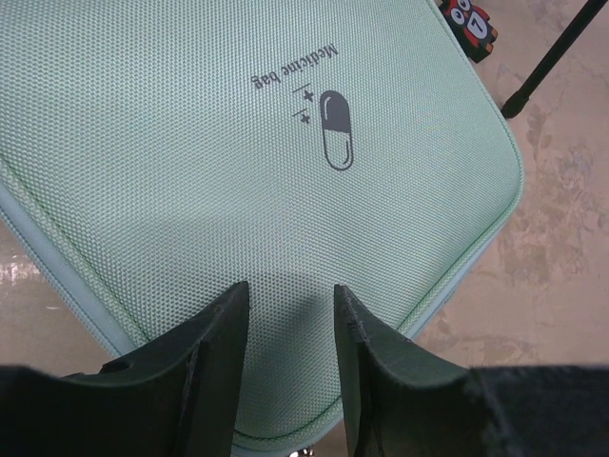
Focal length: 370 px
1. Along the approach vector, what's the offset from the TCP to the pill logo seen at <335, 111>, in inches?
3.3 in
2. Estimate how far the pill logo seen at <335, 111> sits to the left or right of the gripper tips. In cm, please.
2.1 cm to the right
